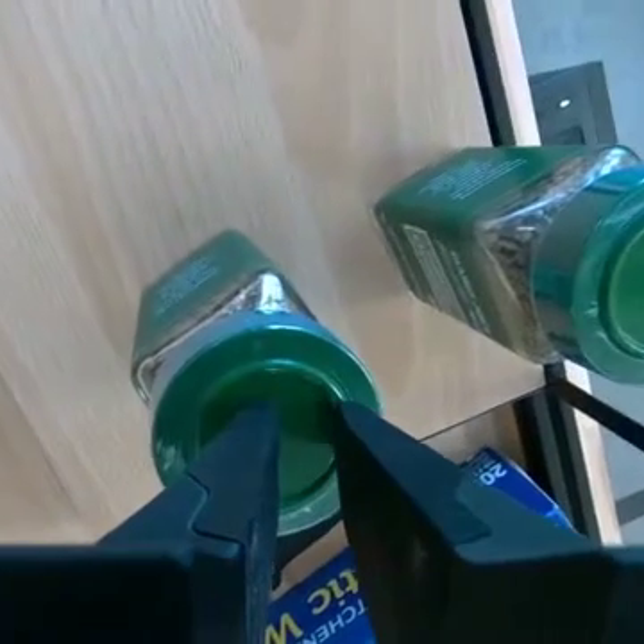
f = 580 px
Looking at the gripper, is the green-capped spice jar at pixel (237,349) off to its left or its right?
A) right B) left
B)
